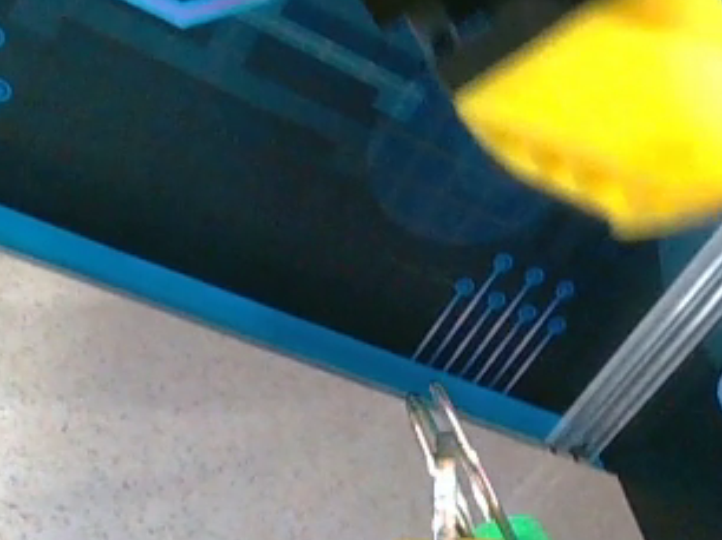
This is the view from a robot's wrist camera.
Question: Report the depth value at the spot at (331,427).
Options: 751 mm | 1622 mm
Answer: 751 mm

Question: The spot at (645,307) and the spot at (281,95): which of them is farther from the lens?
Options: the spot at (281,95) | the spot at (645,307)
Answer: the spot at (645,307)

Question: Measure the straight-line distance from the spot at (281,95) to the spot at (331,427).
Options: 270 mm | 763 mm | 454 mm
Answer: 270 mm

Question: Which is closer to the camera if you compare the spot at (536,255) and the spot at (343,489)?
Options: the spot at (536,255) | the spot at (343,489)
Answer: the spot at (343,489)

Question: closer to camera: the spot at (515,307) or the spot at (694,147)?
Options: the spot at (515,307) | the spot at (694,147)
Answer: the spot at (694,147)

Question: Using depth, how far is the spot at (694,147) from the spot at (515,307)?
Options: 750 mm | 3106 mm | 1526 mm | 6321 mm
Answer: 750 mm

